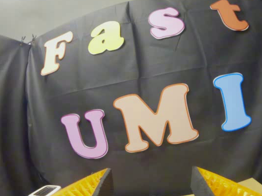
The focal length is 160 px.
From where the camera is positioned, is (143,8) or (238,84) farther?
(143,8)

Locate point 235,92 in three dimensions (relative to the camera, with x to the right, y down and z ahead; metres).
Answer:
(0.482, -0.039, 0.639)

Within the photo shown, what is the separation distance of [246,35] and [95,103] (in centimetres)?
92.7

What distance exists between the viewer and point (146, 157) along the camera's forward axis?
0.718 m

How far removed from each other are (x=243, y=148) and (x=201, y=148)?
22.5cm

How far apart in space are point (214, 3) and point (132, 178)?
1.249 m

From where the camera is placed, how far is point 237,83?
2.097 feet

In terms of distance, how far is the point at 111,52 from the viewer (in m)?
0.845

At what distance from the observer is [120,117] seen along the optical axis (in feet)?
2.519

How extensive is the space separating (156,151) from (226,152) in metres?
0.345

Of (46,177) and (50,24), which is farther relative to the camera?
(50,24)

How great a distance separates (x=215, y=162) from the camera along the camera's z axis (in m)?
0.636

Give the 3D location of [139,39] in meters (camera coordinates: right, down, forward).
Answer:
(0.039, -0.356, 0.806)

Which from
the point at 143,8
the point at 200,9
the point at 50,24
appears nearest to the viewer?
the point at 200,9

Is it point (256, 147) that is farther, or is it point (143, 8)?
point (143, 8)

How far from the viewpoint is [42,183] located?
0.874 meters

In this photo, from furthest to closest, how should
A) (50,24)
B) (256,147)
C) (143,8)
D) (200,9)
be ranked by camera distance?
(50,24) > (143,8) > (200,9) > (256,147)

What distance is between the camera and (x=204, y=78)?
2.251 ft

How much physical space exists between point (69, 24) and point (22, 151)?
1038 millimetres

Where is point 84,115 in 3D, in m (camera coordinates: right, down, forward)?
(-0.252, 0.106, 0.833)

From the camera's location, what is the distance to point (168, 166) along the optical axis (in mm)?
687

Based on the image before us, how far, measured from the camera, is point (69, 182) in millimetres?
833

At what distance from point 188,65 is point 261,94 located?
417mm
